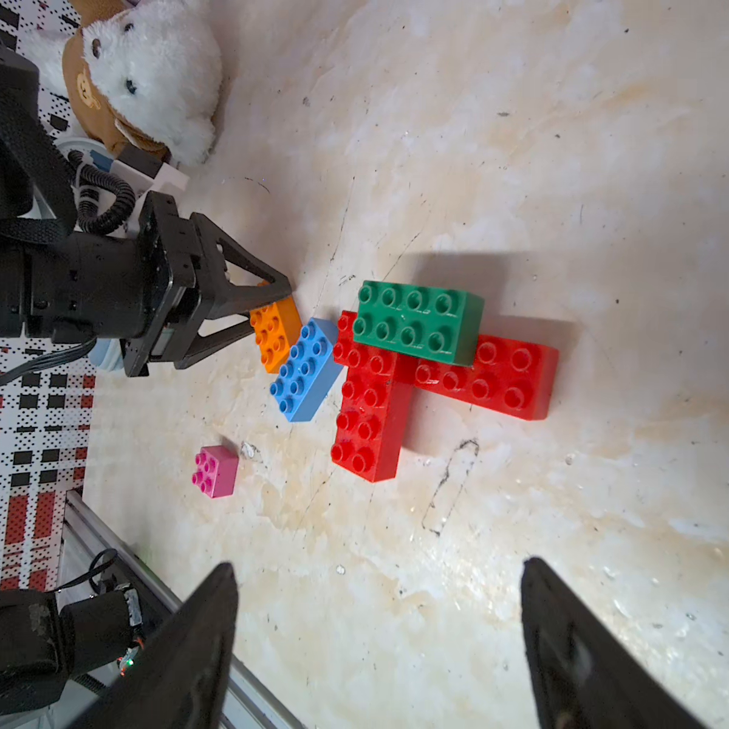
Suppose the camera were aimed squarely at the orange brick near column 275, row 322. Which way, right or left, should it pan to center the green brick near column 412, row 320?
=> right
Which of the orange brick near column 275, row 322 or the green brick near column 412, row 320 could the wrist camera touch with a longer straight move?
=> the orange brick
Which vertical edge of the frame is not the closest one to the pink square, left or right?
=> right
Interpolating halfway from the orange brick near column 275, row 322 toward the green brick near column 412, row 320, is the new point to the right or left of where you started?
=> right
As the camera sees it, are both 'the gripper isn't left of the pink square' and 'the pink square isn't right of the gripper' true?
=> yes
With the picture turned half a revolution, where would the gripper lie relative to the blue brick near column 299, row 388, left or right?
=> left
